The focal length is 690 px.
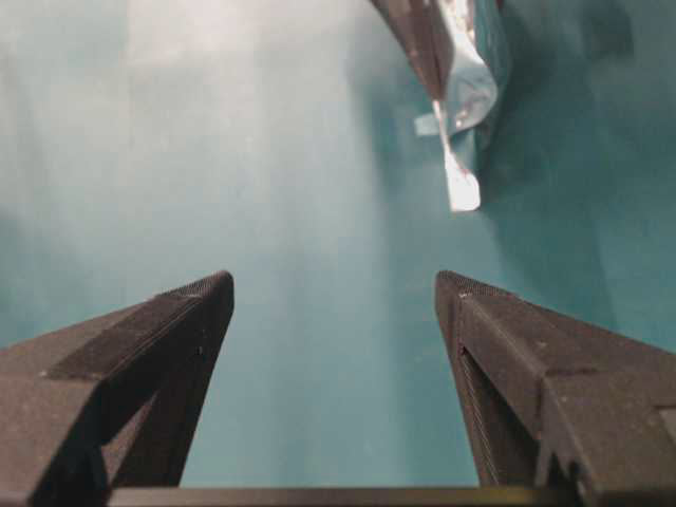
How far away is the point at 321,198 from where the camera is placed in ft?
0.769

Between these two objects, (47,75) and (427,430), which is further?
(47,75)

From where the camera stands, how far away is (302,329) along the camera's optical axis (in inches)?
8.82

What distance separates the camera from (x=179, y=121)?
257mm

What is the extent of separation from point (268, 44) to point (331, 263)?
0.089 m

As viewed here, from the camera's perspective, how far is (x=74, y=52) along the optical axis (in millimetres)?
279

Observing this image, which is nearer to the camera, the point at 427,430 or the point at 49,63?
the point at 427,430

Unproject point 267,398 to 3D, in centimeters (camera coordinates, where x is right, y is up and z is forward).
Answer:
(-2.1, -4.4, 22.1)

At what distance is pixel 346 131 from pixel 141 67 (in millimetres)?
91

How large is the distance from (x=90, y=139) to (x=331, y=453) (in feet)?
0.497

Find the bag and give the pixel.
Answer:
(454, 83)

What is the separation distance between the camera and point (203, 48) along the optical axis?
0.262 meters

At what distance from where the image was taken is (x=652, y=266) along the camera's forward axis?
20.0 cm

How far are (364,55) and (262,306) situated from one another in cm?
9.6

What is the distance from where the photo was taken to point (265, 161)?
24.4 cm

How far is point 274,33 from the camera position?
0.255 m

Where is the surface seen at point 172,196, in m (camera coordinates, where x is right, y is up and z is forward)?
(-0.058, 0.024, 0.249)
